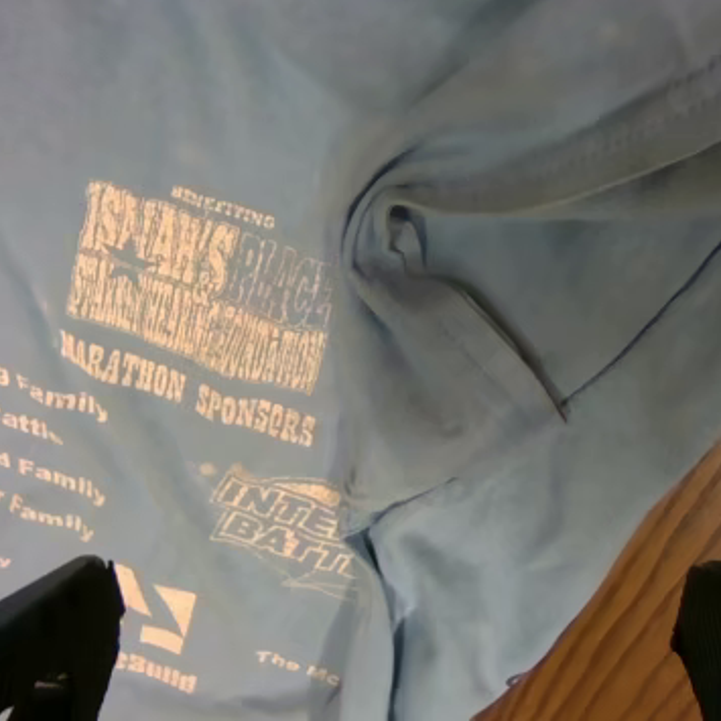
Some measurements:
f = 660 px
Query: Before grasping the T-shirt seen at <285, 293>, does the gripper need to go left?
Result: yes
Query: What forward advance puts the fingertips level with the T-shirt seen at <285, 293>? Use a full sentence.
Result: In the gripper's forward direction, the gap from the tips to the T-shirt seen at <285, 293> measures 12.2 cm.
